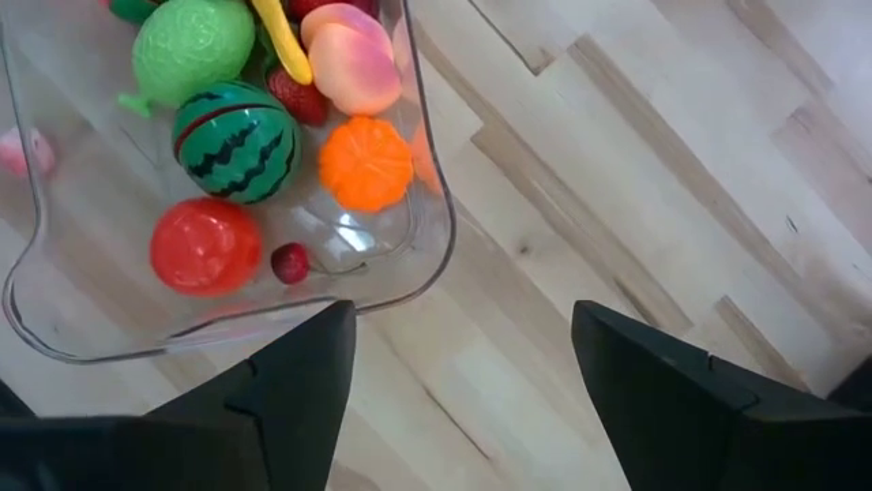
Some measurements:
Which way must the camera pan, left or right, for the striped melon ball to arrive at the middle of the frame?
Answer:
left
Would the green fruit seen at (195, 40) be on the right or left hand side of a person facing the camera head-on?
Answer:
right
